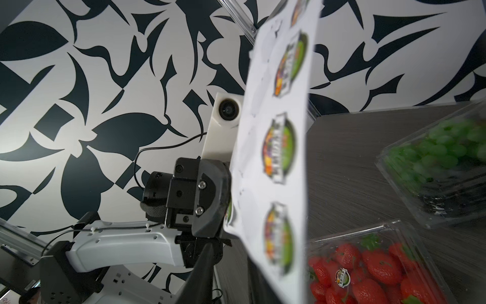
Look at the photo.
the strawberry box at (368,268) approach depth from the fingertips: 10.2 cm
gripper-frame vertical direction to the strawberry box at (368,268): down
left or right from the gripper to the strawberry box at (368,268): right
